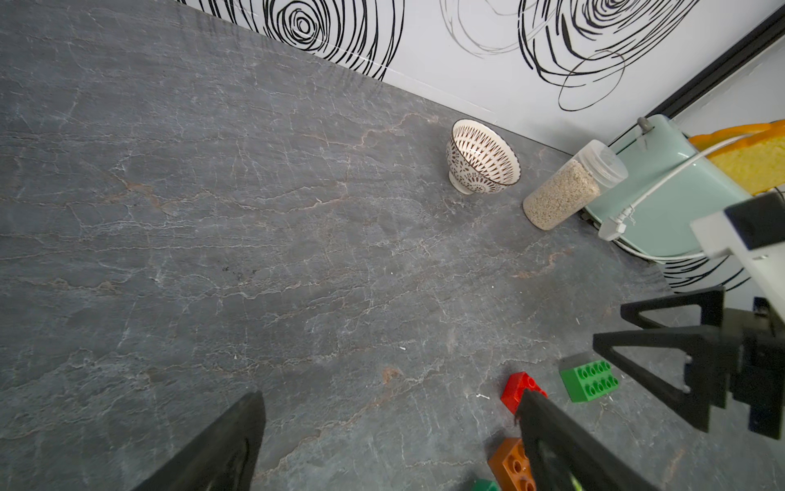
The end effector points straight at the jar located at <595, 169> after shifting 27 cm right and 1 cm up.
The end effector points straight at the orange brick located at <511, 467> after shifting 10 cm right and 16 cm down.
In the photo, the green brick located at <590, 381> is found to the right of the gripper.
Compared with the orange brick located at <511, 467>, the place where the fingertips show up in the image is higher.
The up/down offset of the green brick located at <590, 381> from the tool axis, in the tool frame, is 17 cm down.
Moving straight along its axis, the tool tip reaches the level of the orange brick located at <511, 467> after 6 cm.
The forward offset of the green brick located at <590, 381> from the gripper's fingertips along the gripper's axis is 15 cm.
